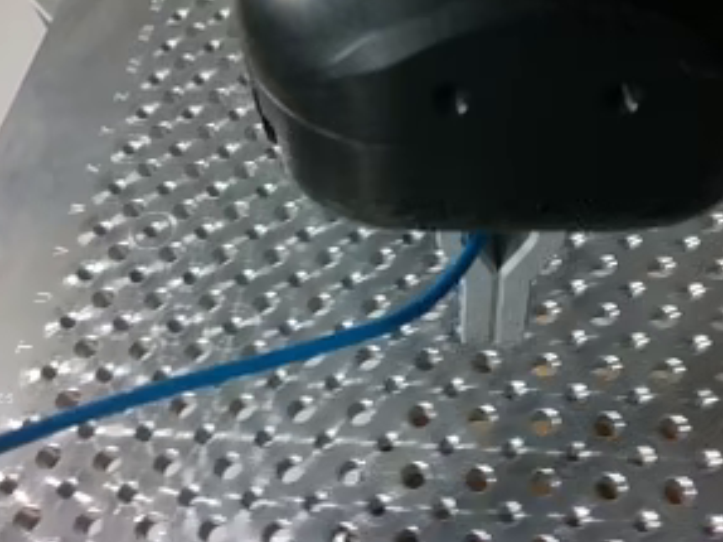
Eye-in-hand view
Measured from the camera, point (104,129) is 33.8cm away.
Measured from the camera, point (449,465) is 23.9cm away.
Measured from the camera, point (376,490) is 23.9cm away.
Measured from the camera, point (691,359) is 24.5cm away.
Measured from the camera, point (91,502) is 25.1cm away.
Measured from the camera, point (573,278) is 26.7cm away.
